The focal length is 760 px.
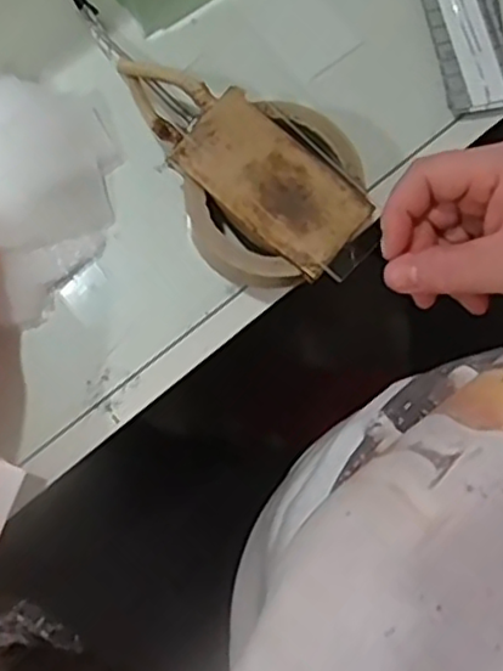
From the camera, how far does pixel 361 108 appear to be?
443 mm

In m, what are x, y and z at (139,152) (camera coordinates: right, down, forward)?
(-0.065, -0.105, 0.428)

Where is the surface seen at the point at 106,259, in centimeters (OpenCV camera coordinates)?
(-8.3, -4.4, 42.7)

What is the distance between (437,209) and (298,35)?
16.0 cm

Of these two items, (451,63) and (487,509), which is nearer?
(487,509)

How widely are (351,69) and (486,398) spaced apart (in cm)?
21.5

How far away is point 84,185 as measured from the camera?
1.368ft

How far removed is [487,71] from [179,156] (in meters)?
0.192

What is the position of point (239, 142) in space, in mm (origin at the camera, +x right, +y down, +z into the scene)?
(-6, -101, 393)

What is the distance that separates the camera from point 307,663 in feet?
0.928

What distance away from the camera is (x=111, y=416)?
0.415 meters

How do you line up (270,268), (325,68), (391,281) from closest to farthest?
(391,281)
(270,268)
(325,68)

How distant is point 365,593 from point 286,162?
215 millimetres

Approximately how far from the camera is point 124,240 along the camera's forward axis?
425 millimetres

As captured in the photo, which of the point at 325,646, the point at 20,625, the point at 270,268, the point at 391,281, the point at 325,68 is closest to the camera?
the point at 325,646

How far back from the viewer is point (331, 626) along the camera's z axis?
28.7 centimetres

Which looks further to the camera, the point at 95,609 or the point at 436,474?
the point at 95,609

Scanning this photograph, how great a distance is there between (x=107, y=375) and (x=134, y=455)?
0.323 metres

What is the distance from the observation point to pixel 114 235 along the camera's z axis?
1.390 feet

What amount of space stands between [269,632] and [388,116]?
0.957ft

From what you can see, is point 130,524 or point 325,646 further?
point 130,524

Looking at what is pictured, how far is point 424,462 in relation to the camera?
1.046 feet

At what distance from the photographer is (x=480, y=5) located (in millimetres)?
442
